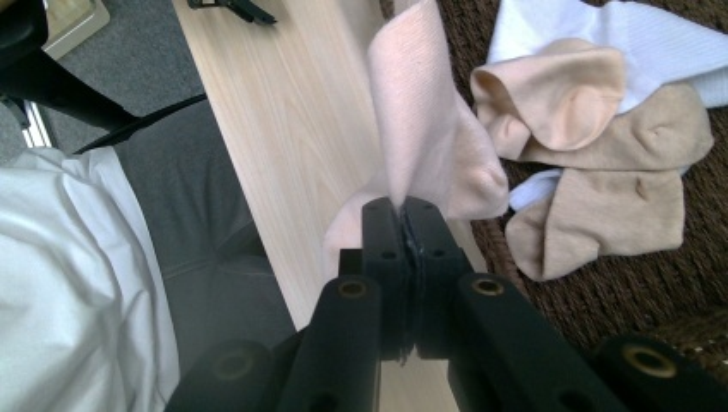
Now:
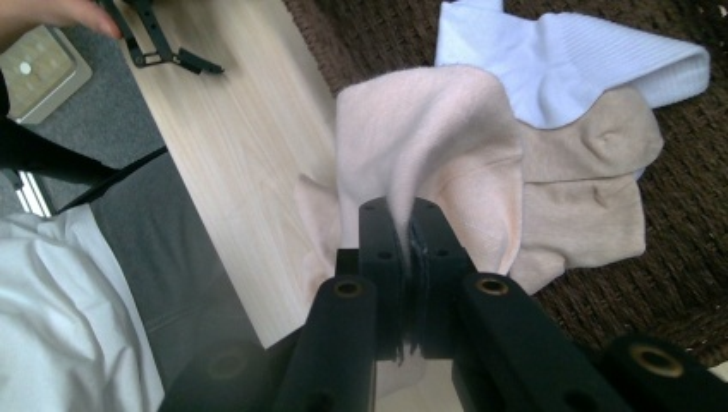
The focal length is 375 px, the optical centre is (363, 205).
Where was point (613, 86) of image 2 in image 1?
[672, 81]
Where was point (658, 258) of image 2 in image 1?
[687, 255]
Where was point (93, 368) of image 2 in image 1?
[112, 306]
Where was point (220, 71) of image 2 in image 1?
[272, 22]
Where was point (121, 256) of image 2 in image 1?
[143, 201]
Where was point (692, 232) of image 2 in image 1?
[725, 234]
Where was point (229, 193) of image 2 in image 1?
[266, 147]
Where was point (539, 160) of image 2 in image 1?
[587, 147]
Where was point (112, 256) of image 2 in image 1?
[135, 200]
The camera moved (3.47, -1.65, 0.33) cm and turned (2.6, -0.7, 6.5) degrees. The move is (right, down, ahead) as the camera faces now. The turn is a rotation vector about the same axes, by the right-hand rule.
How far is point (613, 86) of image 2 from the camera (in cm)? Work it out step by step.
Match in image 1: (672, 81)
Lens distortion: small
Without the rotation = (672, 81) rotated by (-2.6, 0.7, -6.5) degrees = (660, 64)
Disparity in x = 660 - 613 = 47 px
Pixels from centre = 660 - 363 = 297 px
Depth = (focal length · move right - pixels from centre · move ahead) / disparity = (375 · 3.47 - 297 · 0.33) / 47 = (1301.25 - 98.01) / 47 = 1203.24 / 47 = 25.6 cm
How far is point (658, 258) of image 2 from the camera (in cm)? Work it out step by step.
Match in image 1: (687, 255)
Lens distortion: small
Without the rotation = (687, 255) rotated by (-2.6, 0.7, -6.5) degrees = (701, 235)
Disparity in x = 701 - 658 = 43 px
Pixels from centre = 701 - 363 = 338 px
Depth = (focal length · move right - pixels from centre · move ahead) / disparity = (375 · 3.47 - 338 · 0.33) / 43 = (1301.25 - 111.54) / 43 = 1189.71 / 43 = 27.7 cm
